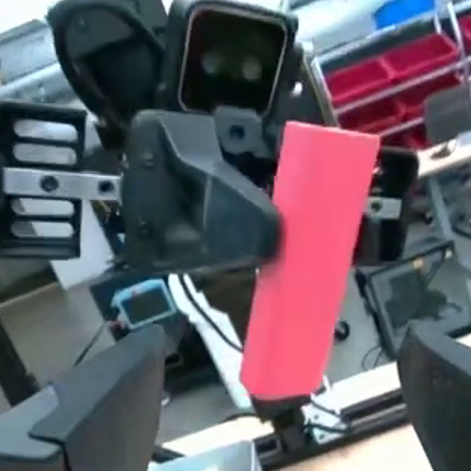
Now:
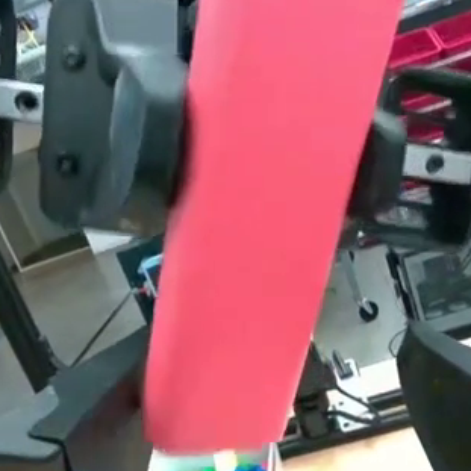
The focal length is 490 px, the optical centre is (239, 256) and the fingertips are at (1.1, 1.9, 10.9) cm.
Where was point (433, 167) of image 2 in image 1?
[375, 208]
